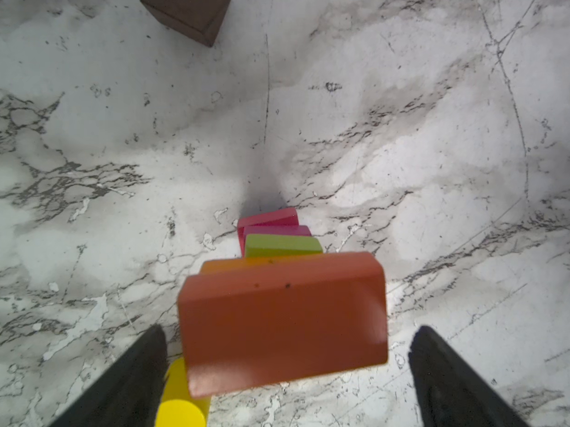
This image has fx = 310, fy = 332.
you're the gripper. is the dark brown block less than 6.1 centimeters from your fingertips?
no
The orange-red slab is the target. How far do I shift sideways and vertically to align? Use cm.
left: 0.1, up: 1.2
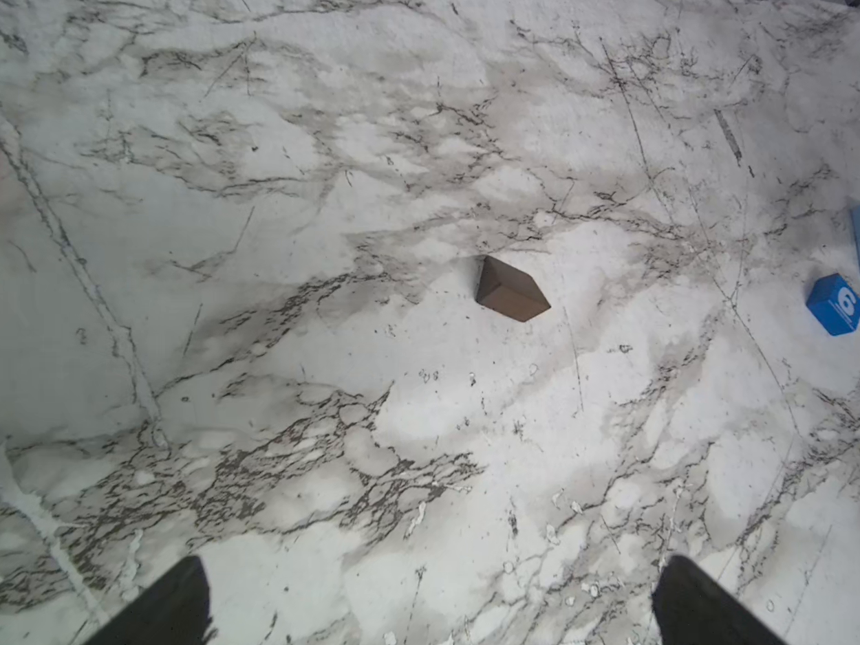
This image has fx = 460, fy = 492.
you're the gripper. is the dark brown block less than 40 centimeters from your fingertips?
yes
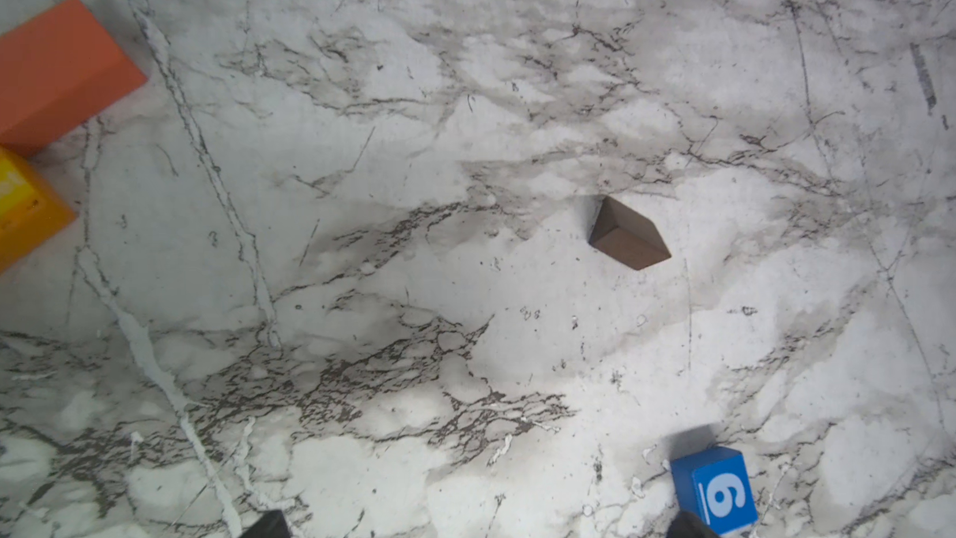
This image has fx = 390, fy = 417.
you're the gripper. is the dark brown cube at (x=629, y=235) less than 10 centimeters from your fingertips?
no
